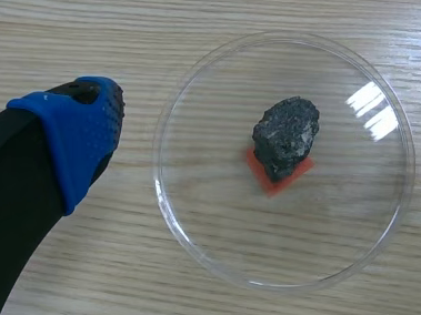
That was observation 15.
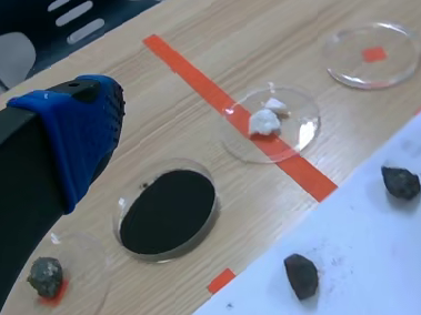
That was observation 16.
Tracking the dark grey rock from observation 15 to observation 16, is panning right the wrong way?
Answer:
yes
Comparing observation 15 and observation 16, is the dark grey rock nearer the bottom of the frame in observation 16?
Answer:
yes
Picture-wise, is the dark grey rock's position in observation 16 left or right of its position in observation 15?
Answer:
left
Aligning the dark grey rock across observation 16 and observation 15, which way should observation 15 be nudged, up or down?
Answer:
down
